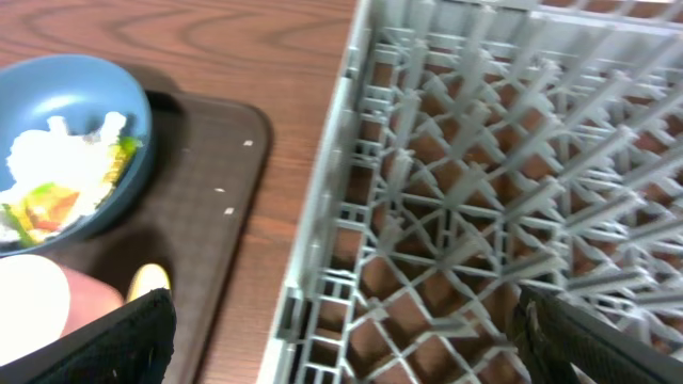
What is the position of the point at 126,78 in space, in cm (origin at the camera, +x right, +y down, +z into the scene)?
(-20.4, -10.8, 33.1)

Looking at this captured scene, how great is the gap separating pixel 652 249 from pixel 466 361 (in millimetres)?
191

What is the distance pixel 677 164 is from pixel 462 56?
20.7cm

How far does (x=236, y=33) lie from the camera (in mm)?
420

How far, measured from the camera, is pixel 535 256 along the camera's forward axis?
0.236 m

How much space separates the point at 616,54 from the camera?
0.359 m

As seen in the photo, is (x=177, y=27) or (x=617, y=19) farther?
(x=177, y=27)

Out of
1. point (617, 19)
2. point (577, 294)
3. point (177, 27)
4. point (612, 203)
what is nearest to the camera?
point (612, 203)

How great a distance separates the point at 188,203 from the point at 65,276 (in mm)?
121

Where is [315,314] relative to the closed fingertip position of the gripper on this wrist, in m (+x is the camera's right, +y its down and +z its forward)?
(-0.018, 0.065, 0.184)

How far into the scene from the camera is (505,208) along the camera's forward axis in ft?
0.998

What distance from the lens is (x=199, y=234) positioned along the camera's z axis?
12.58 inches

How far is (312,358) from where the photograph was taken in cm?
26.9

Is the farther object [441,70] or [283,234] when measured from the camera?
[441,70]

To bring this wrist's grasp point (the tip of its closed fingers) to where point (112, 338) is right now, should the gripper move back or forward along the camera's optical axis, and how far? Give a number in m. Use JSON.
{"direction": "back", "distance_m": 0.027}

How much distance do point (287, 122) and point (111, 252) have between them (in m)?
0.208

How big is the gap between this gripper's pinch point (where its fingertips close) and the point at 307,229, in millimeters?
126

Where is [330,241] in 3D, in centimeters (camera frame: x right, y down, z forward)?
(-0.7, 4.3, 29.2)

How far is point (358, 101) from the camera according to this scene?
13.11 inches

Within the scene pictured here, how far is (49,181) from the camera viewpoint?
12.28 inches

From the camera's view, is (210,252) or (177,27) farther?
(177,27)

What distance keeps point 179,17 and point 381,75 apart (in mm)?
268

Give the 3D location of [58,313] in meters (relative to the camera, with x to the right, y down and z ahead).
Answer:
(-0.175, 0.077, 0.214)

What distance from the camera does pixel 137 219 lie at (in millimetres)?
326

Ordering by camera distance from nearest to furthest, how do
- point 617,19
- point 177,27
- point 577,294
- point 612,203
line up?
point 612,203
point 577,294
point 617,19
point 177,27

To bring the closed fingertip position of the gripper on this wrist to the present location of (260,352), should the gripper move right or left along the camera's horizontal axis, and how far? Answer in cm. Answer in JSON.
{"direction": "left", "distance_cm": 6.3}

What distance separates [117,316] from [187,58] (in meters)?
0.403
